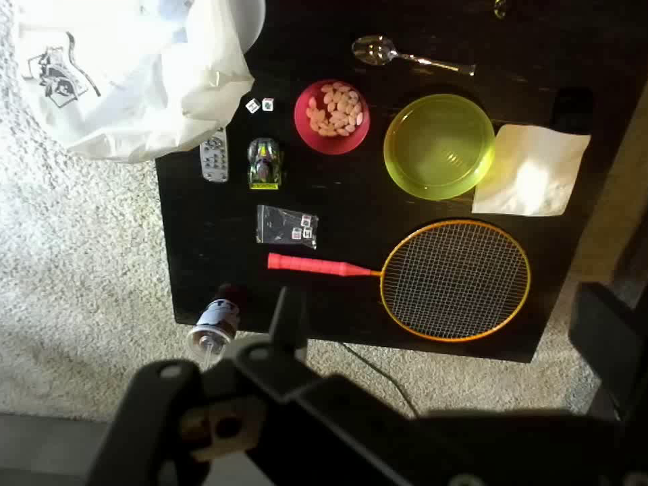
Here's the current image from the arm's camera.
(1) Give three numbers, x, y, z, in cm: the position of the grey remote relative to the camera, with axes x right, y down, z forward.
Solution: -23.2, -15.4, 86.7
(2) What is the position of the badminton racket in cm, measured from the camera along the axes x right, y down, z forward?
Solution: 22.0, 6.8, 100.3
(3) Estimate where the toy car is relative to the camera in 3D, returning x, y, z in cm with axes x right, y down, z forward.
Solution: -14.4, -14.0, 84.9
